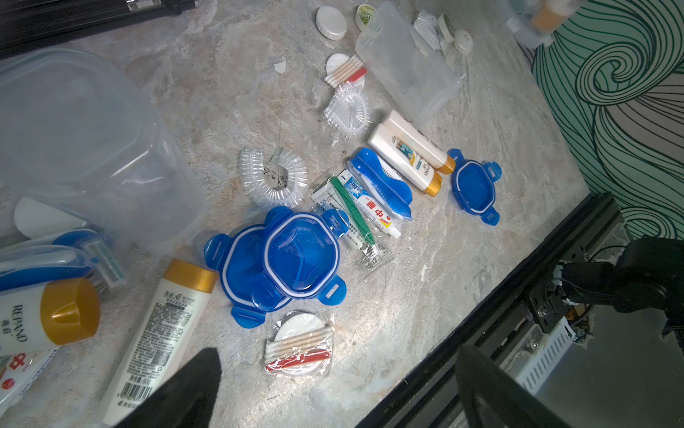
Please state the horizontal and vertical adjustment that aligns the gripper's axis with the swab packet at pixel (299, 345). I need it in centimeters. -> 3.9 cm left, 14.0 cm down
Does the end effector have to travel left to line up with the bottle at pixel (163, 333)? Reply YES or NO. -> YES
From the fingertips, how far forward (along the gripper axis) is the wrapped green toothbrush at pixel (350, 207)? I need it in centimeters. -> 20.6 cm
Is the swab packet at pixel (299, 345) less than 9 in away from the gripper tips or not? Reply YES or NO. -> YES
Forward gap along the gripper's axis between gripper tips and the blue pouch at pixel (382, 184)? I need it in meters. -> 0.244 m
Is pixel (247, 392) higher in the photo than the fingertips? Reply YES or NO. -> NO
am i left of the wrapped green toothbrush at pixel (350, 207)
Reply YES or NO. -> YES
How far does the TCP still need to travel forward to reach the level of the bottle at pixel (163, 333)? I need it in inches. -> 2.9 in
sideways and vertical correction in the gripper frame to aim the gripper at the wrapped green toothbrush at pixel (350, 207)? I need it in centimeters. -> 1.6 cm right, 3.4 cm down
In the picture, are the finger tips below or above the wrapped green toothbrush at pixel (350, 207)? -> below
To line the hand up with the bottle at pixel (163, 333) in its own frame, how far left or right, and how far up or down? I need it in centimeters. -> 14.4 cm left, 8.2 cm down
